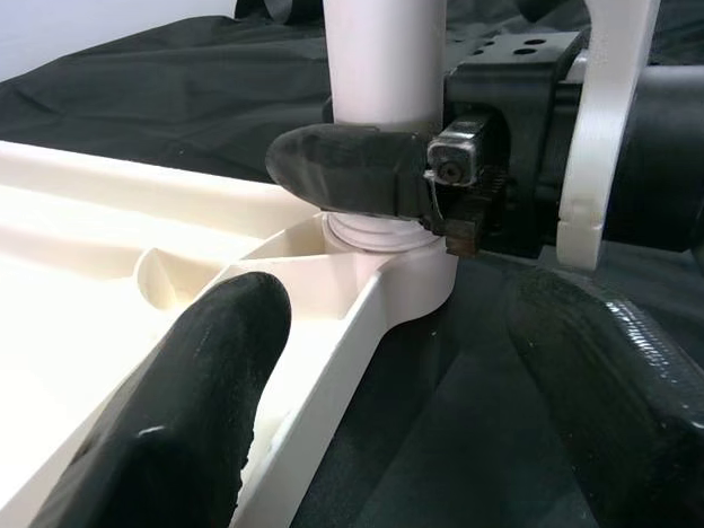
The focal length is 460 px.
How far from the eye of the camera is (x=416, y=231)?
0.14m

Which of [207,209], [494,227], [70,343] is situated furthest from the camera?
[207,209]

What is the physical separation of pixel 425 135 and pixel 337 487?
9.7 cm

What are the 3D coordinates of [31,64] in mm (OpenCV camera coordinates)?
(-297, -184, 428)

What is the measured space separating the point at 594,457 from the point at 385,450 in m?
0.07

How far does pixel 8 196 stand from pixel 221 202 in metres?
0.11

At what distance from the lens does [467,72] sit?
0.11m

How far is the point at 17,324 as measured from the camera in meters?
0.16

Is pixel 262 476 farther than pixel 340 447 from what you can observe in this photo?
No

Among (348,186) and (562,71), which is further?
(348,186)

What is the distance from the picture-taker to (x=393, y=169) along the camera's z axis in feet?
0.39

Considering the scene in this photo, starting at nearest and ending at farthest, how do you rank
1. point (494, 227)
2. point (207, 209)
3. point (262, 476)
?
point (262, 476)
point (494, 227)
point (207, 209)

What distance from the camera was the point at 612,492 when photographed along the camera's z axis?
0.07 meters

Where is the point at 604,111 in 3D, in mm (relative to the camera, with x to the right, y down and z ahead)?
(52, -32, 94)

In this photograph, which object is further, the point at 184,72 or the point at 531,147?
the point at 184,72

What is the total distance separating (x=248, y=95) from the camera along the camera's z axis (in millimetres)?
331

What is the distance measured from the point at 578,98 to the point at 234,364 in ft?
0.30

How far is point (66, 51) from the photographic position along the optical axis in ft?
1.46

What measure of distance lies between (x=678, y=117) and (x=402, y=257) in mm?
81

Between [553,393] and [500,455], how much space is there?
0.05 meters

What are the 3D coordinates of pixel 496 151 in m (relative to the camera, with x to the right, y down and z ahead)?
(0.036, -0.028, 0.113)

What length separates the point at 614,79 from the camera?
3.63 inches

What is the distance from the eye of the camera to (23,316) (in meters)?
0.17
